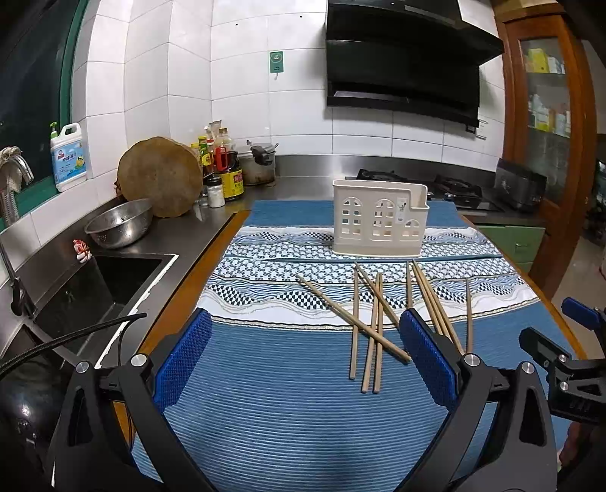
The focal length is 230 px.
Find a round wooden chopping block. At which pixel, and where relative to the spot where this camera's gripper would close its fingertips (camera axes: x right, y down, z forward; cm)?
(159, 175), offset (-51.5, -27.8, 54.9)

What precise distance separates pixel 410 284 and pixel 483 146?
135.9cm

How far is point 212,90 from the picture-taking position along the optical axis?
39.61 inches

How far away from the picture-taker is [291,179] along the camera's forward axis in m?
1.163

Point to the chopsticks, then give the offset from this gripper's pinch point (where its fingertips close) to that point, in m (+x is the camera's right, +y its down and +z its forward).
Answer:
(373, 322), offset (0.098, 0.077, 0.185)

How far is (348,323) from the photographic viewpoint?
0.324 metres

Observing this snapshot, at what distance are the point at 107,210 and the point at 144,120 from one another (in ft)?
1.308

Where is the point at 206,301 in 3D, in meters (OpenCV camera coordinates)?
(-0.166, 0.095, 0.358)

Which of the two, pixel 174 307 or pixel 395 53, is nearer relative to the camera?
pixel 174 307

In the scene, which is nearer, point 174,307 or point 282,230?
point 174,307

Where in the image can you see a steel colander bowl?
(119, 223)

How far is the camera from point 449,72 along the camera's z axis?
2.666 feet

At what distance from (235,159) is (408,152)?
0.925 meters

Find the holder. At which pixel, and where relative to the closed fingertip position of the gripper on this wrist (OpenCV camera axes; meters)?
[380,223], offset (0.143, -0.075, 0.304)

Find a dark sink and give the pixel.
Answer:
(87, 295)

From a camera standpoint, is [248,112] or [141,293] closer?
[141,293]

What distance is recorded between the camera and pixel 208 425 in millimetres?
183

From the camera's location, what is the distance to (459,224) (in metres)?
0.601

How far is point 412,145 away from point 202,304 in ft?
4.169

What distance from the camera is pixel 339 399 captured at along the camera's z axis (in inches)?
8.68

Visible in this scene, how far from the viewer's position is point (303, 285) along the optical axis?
40.1 centimetres

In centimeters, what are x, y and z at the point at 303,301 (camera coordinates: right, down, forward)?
(-0.3, 9.1, 36.7)
